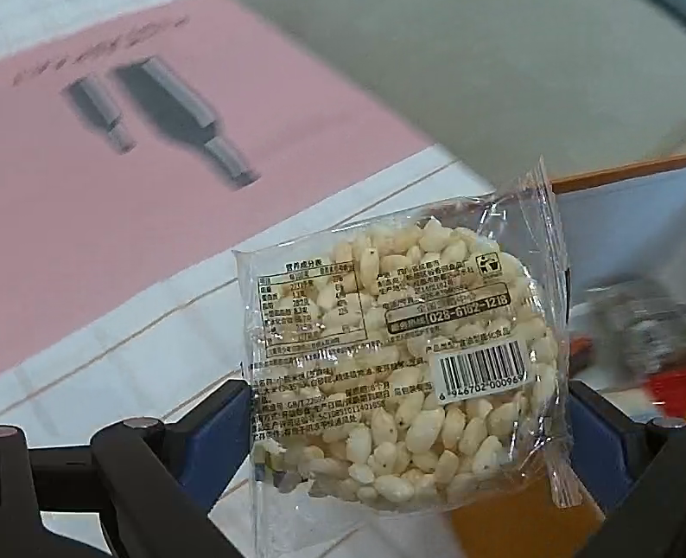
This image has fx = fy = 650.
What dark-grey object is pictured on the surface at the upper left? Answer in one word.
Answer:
Bottle
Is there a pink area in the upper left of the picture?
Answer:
Yes, there is a pink area in the upper left.
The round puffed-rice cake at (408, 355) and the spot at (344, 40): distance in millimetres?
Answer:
Best guess: 443 mm.
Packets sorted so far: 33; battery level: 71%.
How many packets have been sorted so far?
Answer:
33 packets
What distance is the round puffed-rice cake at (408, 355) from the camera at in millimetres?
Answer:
I'd estimate 139 mm.
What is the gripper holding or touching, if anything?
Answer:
The gripper is holding a clear plastic packet of puffed-grain snack.
